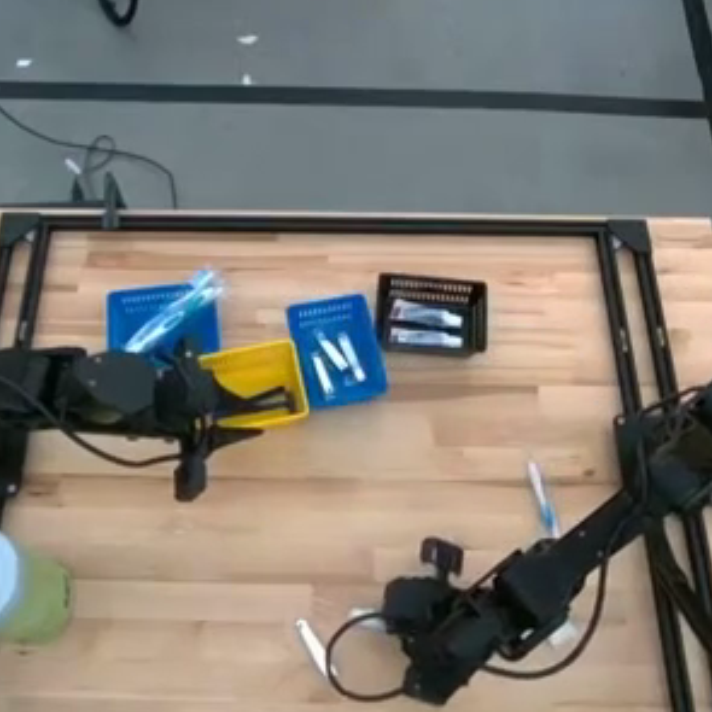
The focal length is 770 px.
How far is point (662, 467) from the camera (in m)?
0.656
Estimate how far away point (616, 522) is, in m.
0.685
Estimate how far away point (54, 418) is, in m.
0.738
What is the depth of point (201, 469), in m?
0.787
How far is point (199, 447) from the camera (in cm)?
80.6
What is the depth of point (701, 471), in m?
0.881
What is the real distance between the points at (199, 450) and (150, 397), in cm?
7.5
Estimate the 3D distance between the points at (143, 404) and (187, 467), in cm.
7.9
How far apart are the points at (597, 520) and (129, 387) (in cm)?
44.6
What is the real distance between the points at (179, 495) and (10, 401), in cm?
19.3
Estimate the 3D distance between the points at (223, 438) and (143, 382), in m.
0.137
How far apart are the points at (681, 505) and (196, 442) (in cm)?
46.0
